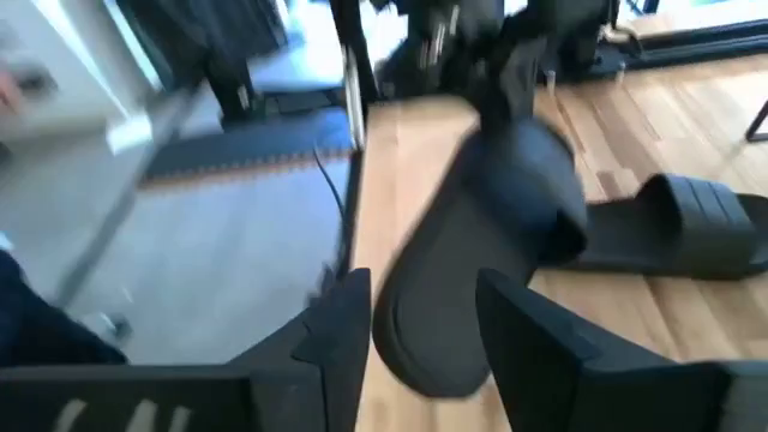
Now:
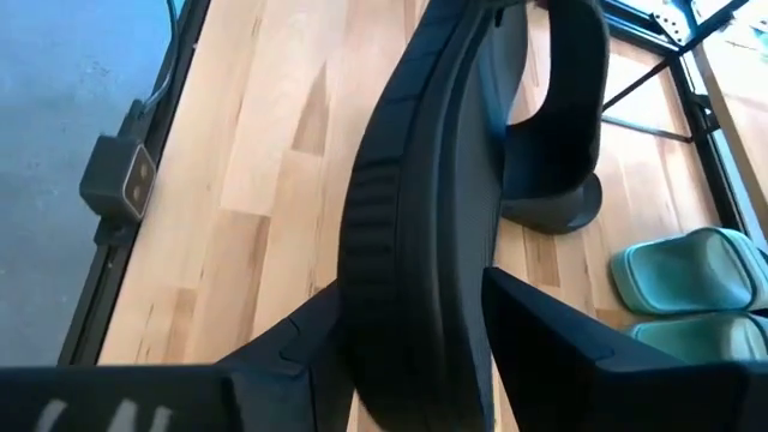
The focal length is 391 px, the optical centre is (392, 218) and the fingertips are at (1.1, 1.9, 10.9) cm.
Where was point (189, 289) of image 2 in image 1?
[380, 401]
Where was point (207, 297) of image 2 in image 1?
[395, 410]
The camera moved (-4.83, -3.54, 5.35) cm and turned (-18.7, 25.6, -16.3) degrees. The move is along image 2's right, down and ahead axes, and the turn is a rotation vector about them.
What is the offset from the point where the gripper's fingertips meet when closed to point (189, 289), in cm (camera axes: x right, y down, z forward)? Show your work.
In image 1: (380, 401)
Lens distortion: small
With the camera's turn undone = (380, 401) rotated by (18.7, -25.6, 16.3) degrees = (163, 239)
Parallax in y = 239 - 289 = -50 px
Pixels from centre = 239 - 218 = 21 px
Depth = (focal length · move down - pixels from centre · move ahead) / parallax = (391 · (-3.54) - 21 · 5.35) / (-50) = (-1384.14 - 112.35) / (-50) = -1496.49 / (-50) = 29.9 cm
Right of the camera ≈ -15.7 cm
Down from the camera ≈ 5.5 cm
Offset = (right, down, depth) - fingertips = (-15.7, 5.5, 29.9) - (1.1, 1.9, 10.9) = (-16.8, 3.6, 19.0) cm
Between the fingers? no
